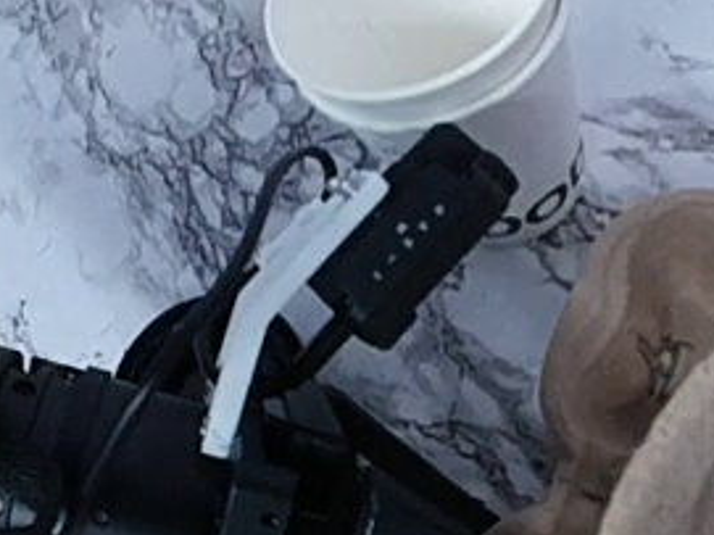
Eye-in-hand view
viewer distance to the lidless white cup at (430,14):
27.4 cm
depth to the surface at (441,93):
24.6 cm
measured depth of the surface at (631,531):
7.8 cm
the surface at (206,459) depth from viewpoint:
20.4 cm
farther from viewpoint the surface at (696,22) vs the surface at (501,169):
The surface at (696,22)
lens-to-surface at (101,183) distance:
44.7 cm
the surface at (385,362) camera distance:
34.8 cm
